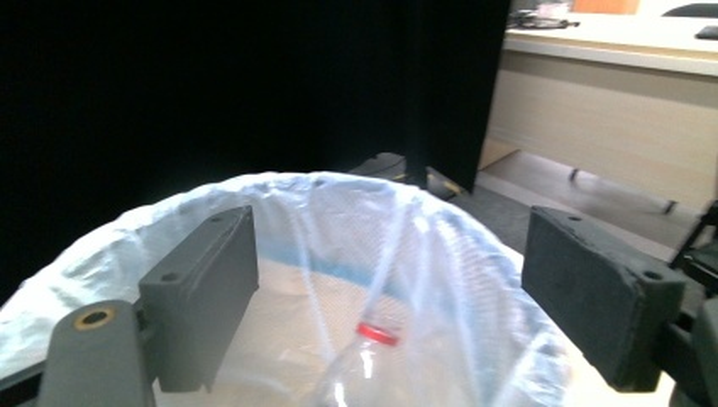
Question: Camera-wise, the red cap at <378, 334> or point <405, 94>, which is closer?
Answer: It's the red cap at <378, 334>.

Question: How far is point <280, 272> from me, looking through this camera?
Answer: Roughly 28.3 cm.

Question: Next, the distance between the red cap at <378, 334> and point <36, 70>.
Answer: Looks like 109.7 cm.

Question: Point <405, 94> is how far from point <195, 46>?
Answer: Somewhere around 89.2 cm.

